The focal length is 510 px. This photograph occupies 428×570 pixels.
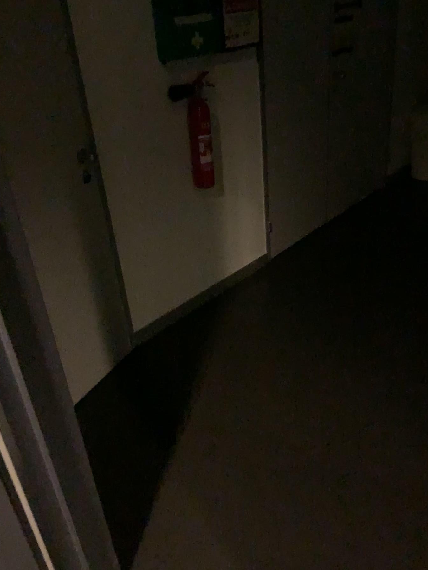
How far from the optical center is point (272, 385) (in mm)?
2252

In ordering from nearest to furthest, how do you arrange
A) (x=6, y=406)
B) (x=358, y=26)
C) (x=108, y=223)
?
(x=6, y=406) < (x=108, y=223) < (x=358, y=26)

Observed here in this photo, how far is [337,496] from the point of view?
68.2 inches

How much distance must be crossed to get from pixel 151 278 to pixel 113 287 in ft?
0.82

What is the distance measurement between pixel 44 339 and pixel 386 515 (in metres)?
1.25

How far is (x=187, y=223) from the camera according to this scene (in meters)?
2.64

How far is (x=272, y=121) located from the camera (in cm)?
293

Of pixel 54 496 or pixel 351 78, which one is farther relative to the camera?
pixel 351 78

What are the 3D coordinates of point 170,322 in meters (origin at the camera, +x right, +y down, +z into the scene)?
(-0.23, 0.20, 2.72)

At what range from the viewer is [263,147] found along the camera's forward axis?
9.61 ft

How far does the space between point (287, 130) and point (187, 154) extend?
0.84m

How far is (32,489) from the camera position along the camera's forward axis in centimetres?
116

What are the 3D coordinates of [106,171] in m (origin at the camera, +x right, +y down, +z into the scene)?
(-0.46, -0.49, 2.15)

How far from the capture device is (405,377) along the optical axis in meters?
2.21

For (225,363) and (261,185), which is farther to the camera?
(261,185)

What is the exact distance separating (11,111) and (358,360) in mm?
1750

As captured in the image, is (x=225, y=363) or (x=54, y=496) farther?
(x=225, y=363)

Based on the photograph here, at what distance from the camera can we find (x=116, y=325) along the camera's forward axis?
241 cm

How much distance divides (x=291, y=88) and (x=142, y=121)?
45.8 inches

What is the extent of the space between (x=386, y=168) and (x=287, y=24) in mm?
1986

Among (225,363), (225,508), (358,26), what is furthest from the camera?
(358,26)

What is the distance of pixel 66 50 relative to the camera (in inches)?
73.1

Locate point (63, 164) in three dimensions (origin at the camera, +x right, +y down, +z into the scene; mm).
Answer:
(-581, -468, 1947)
